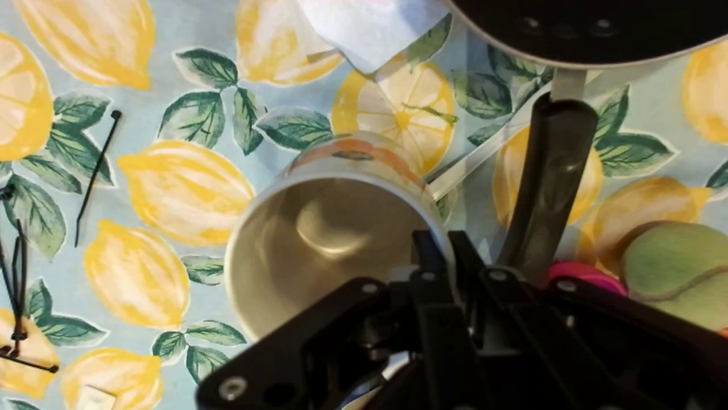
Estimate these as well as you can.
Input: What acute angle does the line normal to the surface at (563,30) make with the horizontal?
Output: 33 deg
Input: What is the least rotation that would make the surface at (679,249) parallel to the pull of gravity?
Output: 28 deg
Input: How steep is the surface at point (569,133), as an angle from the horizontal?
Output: 5 deg
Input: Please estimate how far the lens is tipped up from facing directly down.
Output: 20 deg
